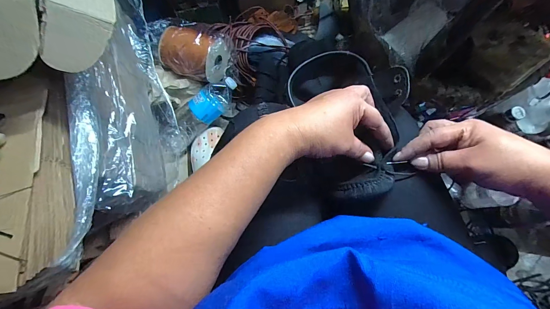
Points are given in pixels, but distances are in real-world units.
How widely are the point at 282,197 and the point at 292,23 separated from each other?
63.3 cm

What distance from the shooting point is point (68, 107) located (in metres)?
0.347

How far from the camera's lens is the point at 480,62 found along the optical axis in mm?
466

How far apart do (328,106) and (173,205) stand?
6.34 inches

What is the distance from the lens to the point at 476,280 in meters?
0.248

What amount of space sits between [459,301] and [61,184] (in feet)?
1.277

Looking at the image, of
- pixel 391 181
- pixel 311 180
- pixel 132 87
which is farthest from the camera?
pixel 132 87

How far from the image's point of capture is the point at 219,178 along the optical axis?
217mm

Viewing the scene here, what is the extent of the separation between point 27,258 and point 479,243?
821 mm

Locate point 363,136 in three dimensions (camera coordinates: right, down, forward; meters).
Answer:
(0.100, -0.021, 0.308)

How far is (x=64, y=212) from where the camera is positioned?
31.5cm

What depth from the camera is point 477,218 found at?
0.713 metres

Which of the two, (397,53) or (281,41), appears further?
(281,41)

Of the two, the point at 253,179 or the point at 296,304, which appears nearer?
the point at 296,304

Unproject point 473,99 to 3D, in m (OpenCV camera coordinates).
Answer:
(0.350, -0.098, 0.483)

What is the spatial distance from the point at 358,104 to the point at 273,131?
0.094 meters

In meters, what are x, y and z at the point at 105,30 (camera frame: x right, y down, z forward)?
(-0.189, -0.139, 0.305)

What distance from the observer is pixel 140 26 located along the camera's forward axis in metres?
0.525

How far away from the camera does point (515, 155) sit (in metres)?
0.246

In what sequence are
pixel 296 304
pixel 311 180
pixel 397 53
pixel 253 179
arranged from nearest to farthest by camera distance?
pixel 296 304, pixel 253 179, pixel 311 180, pixel 397 53

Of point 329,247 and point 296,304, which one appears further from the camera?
point 329,247

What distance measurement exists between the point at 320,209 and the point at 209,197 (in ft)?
0.531

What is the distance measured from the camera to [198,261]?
0.640ft
